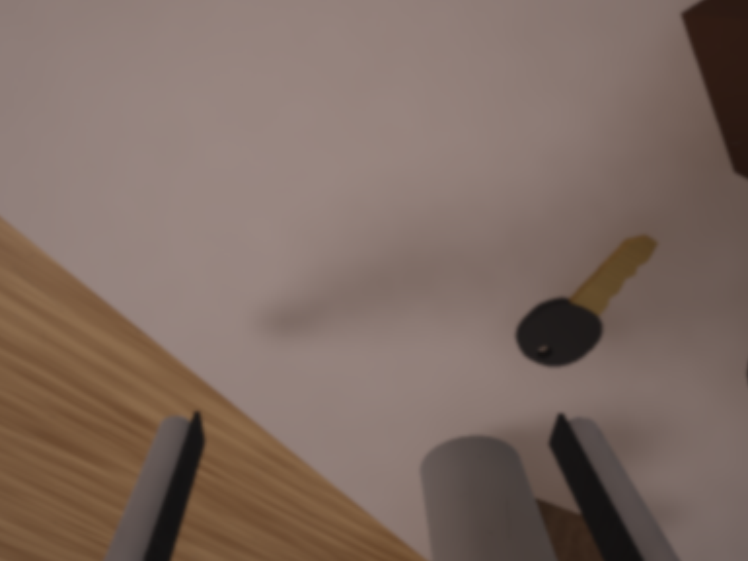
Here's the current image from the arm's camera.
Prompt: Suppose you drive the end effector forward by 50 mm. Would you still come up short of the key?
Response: No.

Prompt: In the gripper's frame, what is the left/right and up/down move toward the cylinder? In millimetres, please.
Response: 29 mm to the right, 36 mm down.

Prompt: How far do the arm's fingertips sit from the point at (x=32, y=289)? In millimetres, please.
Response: 94 mm.

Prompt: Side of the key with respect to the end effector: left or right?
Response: Right.

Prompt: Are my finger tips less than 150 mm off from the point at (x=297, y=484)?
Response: Yes.

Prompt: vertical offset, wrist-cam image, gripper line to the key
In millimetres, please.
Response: 16 mm up.

